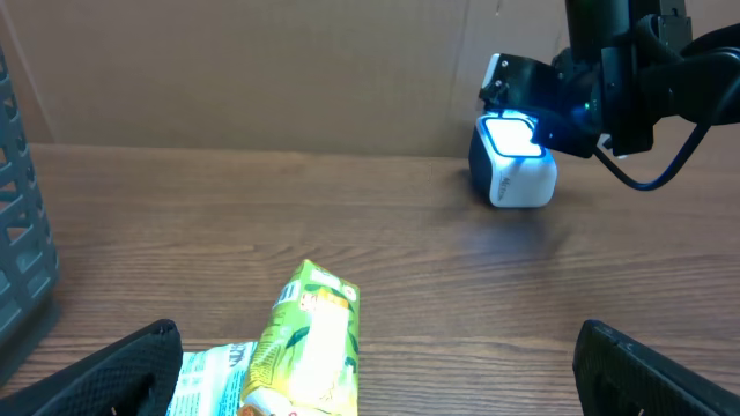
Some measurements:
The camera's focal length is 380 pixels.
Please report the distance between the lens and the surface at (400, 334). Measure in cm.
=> 30.5
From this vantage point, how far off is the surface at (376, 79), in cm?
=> 56.6
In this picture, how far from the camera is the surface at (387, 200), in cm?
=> 49.4
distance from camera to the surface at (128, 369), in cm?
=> 7.6
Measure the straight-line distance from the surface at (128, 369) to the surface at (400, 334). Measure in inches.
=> 9.9
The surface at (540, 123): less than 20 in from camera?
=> Yep.
